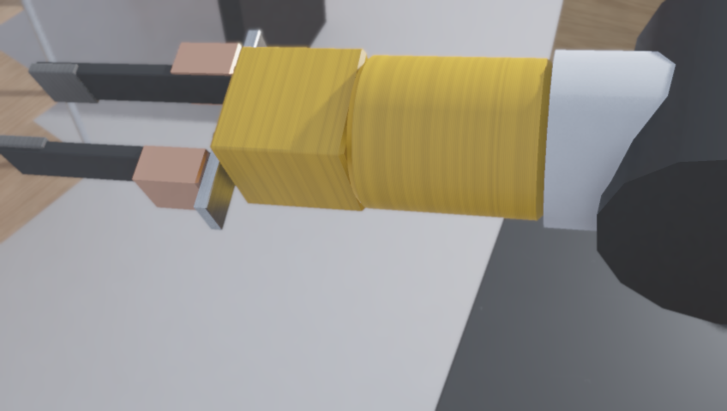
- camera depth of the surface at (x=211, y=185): 1 foot
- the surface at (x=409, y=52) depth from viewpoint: 7 feet
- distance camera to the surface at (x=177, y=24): 7 feet
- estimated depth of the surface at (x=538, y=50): 7 feet
